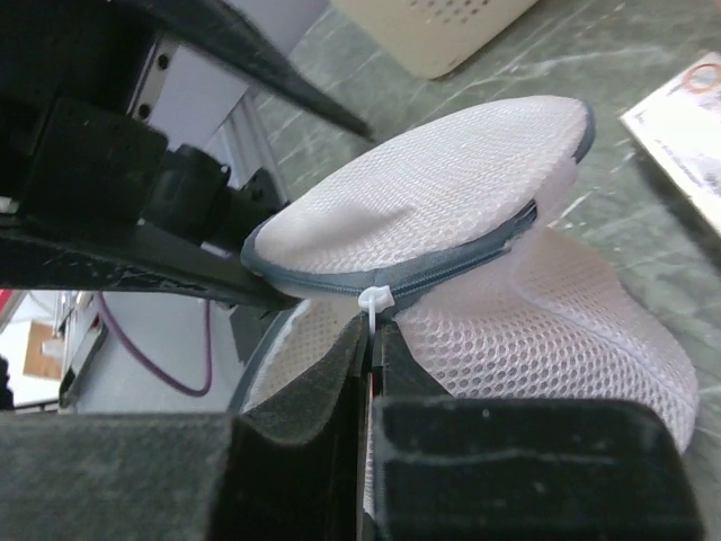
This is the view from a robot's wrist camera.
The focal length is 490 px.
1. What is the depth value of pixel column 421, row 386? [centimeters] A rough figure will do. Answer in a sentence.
The camera is separated from pixel column 421, row 386 by 9 centimeters.
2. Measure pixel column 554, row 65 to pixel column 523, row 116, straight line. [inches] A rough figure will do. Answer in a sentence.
A straight line from pixel column 554, row 65 to pixel column 523, row 116 would be 9 inches long.
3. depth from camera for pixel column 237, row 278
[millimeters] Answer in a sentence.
The camera sees pixel column 237, row 278 at a depth of 173 millimeters.
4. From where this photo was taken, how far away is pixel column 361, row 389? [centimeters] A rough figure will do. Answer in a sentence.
The estimated depth of pixel column 361, row 389 from the camera is 9 centimeters.
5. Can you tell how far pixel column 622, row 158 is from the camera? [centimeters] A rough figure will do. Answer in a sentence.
In camera coordinates, pixel column 622, row 158 has a depth of 29 centimeters.
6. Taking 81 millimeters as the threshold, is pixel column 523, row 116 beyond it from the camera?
Yes.
